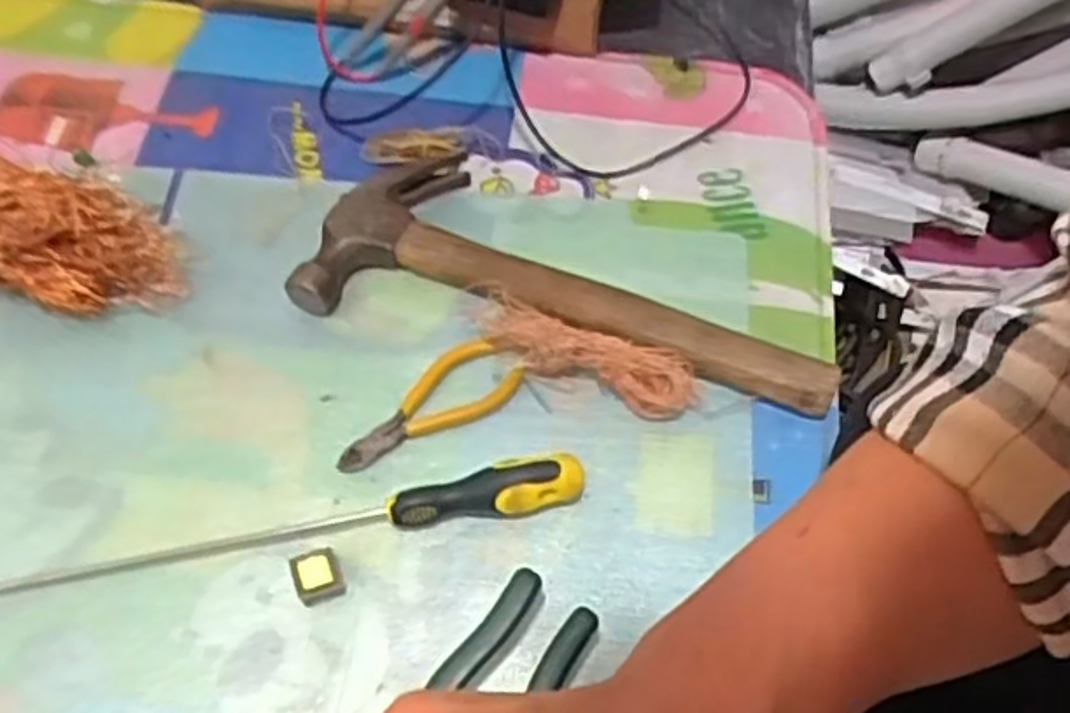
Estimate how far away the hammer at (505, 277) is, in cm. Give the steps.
Edge pixels: (295, 267), (836, 378)
Real size across the line of sight ≈ 31.4 cm
Size in pixels = √((836 - 295)² + (378 - 267)²) = 552 px
Focal length ≈ 1010 px
Depth = focal length · real size / size in pixels = 1010 · 31.4 / 552 = 57.5 cm
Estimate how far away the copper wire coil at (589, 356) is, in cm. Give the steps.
Edge pixels: (487, 323), (696, 399)
Real size across the line of sight ≈ 12.0 cm
Size in pixels = √((696 - 487)² + (399 - 323)²) = 222 px
Depth = focal length · real size / size in pixels = 1010 · 12.0 / 222 = 54.6 cm
